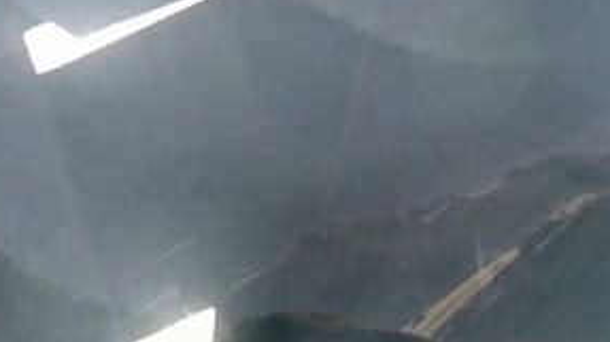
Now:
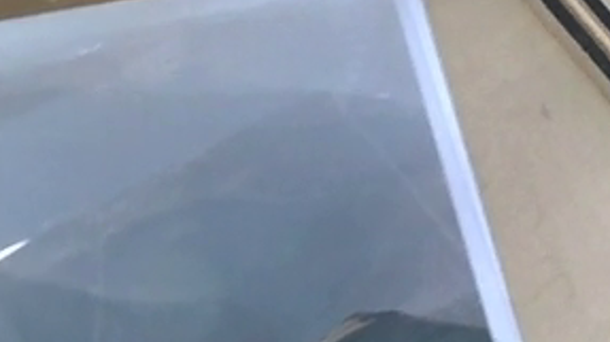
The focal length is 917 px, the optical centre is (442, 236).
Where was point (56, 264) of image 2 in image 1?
out of view
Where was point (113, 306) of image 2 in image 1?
[386, 52]
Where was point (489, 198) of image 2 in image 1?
out of view
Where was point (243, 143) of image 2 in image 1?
out of view
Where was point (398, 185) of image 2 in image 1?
out of view
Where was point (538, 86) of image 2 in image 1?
out of view
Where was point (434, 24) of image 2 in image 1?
out of view
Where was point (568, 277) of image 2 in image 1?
out of view
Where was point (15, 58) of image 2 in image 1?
out of view
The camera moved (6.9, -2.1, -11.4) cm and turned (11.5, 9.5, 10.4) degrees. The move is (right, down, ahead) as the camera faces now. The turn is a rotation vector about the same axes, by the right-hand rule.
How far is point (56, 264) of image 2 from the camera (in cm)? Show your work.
Same point in image 1: out of view, so can't triangulate
Depth ≈ 35.4 cm
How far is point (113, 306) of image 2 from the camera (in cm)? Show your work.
Same point in image 1: (386, 52)
Lens distortion: small
With the camera's turn undone = (386, 52) rotated by (-11.5, -9.5, -10.4) degrees = (217, 263)
Parallax in x = 217 − 113 = 104 px
Pixels from centre = 217 − 442 = -225 px
Depth = (focal length × move right − pixels from centre × move ahead) ÷ parallax = (917 × 6.9 − (-225) × (-11.4)) ÷ 104 = (6327.3 − 2565) ÷ 104 = 3762.3 ÷ 104 = 36.2 cm
